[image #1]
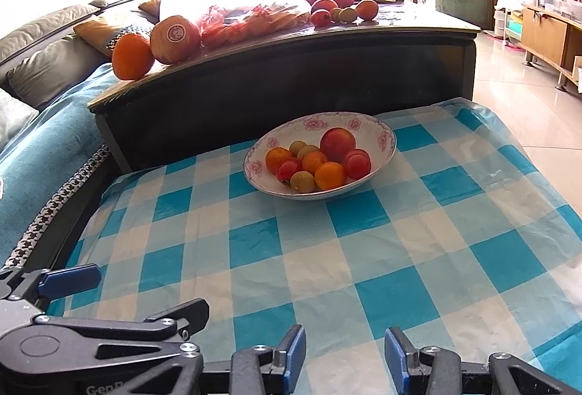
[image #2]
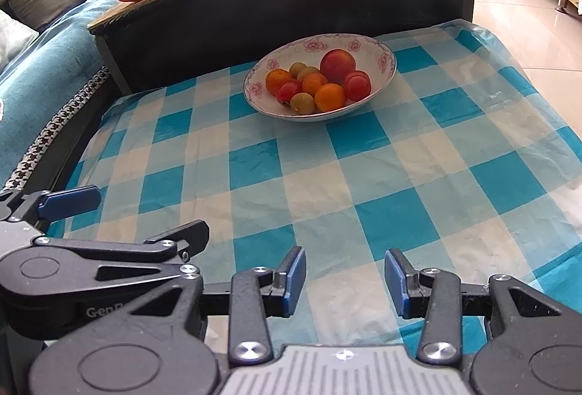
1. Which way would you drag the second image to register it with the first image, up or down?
Down
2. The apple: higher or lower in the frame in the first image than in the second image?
Lower
